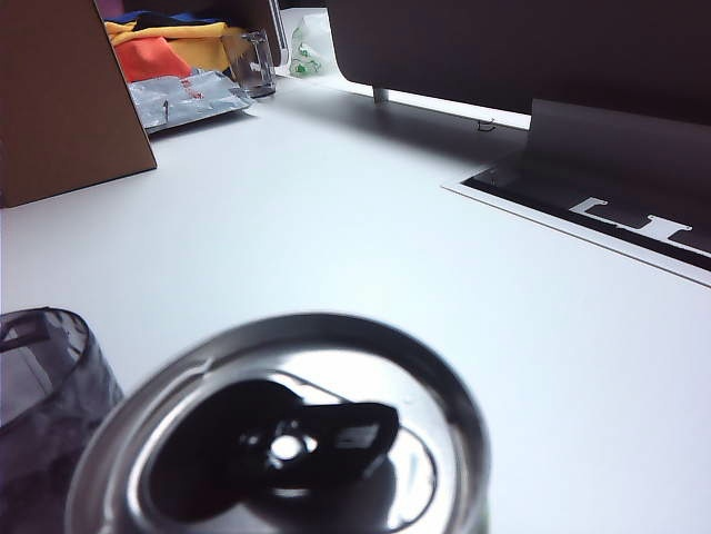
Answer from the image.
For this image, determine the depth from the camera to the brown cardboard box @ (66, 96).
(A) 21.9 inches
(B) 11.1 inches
(A) 21.9 inches
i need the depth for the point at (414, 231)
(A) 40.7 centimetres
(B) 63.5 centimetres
(A) 40.7 centimetres
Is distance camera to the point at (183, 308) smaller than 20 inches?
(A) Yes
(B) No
(A) Yes
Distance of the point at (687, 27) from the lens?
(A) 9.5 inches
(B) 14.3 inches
(B) 14.3 inches
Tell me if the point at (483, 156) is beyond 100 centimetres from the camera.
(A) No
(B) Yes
(A) No
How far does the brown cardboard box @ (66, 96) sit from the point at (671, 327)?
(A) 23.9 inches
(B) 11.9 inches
(A) 23.9 inches
